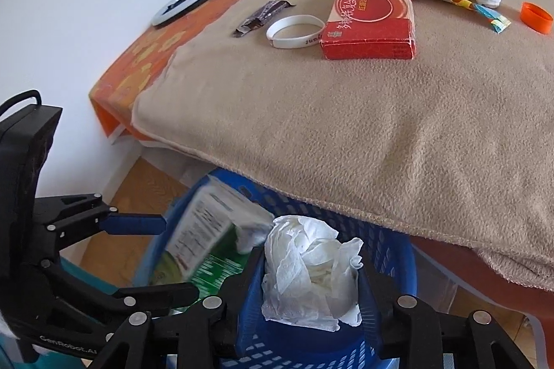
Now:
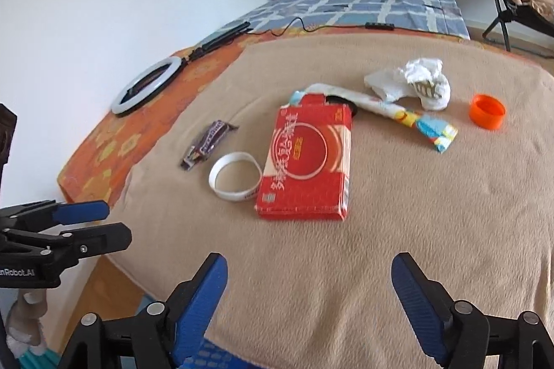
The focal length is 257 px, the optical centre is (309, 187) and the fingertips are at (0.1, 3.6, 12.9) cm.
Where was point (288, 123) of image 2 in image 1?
out of view
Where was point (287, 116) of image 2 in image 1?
out of view
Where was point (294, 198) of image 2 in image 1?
[363, 33]
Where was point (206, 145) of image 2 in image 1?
[262, 14]
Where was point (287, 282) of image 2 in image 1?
[354, 107]
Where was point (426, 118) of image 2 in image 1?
[482, 5]
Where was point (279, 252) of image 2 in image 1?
[345, 83]
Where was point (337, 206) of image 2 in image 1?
[407, 38]
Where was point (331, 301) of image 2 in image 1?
[405, 124]
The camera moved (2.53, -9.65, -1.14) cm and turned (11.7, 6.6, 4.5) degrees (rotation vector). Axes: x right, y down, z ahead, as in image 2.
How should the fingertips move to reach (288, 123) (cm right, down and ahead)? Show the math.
Same point in image 1: out of view, so can't triangulate
Estimated depth ≈ 26.7 cm
Right of the camera ≈ -2.3 cm
Down from the camera ≈ -6.8 cm
Offset = (right, down, depth) - fingertips = (-2.3, -6.8, 26.7) - (0.1, 3.6, 12.9) = (-2.4, -10.4, 13.8) cm
Between the fingers? no
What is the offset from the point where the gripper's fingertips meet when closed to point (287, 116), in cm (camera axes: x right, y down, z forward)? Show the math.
Same point in image 1: out of view, so can't triangulate
Estimated depth ≈ 27.4 cm
Right of the camera ≈ -2.5 cm
Down from the camera ≈ -7.8 cm
Offset = (right, down, depth) - fingertips = (-2.5, -7.8, 27.4) - (0.1, 3.6, 12.9) = (-2.6, -11.4, 14.5) cm
Between the fingers? no
